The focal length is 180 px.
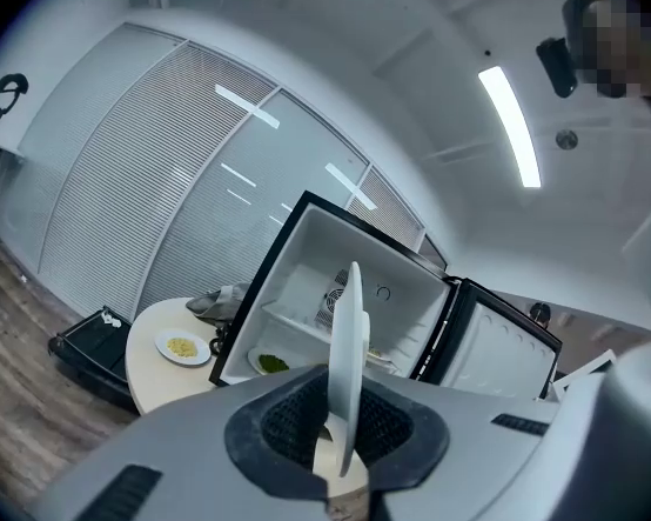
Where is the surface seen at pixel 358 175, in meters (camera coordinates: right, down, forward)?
(0.313, -0.807, 1.602)

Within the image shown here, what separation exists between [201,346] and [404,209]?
2.117 m

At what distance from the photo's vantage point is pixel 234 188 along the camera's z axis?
115.1cm

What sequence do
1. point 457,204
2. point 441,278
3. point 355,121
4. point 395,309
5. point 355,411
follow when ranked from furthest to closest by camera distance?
point 457,204 > point 355,121 > point 395,309 > point 441,278 > point 355,411

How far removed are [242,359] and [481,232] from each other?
348.7cm

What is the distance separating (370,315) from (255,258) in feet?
3.237

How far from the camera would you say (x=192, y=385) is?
10.68 inches

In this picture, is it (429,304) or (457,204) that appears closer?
(429,304)

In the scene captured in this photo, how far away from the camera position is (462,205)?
2499mm

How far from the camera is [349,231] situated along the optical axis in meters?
0.369

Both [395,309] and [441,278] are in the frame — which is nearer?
[441,278]

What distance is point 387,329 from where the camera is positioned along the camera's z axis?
1.659 feet

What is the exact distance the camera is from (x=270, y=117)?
1213 millimetres

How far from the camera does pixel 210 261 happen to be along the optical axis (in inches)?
43.84

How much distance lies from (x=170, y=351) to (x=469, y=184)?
3.577 meters

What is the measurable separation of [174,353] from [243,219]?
3.411ft

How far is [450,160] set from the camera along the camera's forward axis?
6.595ft

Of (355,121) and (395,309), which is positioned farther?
(355,121)

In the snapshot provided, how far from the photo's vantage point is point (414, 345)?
358mm

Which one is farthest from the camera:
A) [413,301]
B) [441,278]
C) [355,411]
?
[413,301]

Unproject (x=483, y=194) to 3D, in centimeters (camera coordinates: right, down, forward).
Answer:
(252.4, -111.6, 223.0)

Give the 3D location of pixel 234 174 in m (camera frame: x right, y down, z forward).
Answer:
(-0.646, -0.620, 1.141)

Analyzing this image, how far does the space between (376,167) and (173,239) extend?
72.33 inches
